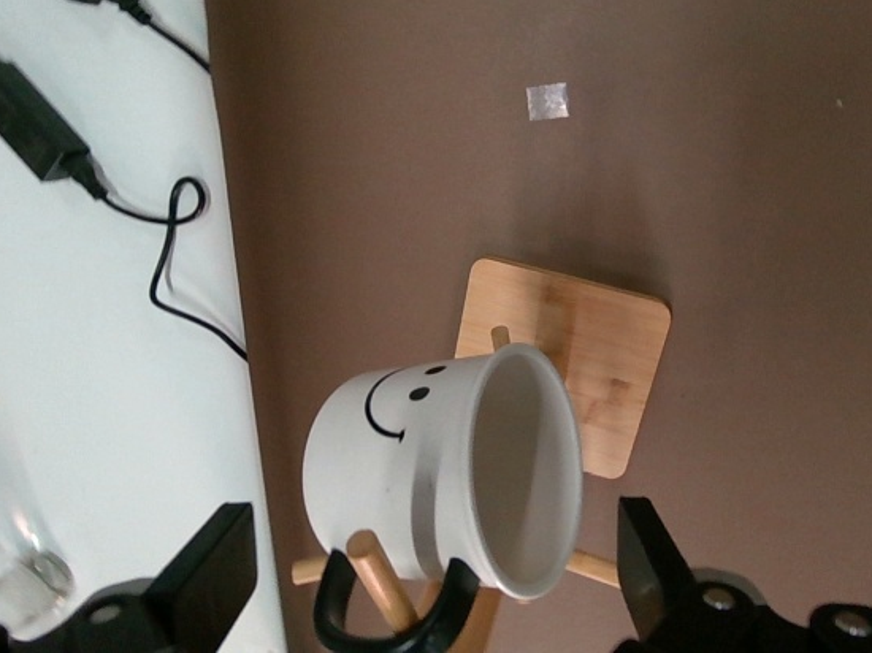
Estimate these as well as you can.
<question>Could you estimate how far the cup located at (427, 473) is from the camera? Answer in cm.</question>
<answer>Around 20.4 cm.</answer>
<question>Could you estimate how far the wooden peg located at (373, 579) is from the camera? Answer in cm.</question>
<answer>Around 18.2 cm.</answer>
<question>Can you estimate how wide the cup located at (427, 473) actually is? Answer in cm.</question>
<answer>About 7.8 cm across.</answer>
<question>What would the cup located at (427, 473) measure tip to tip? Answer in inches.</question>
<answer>That's around 4.6 in.</answer>
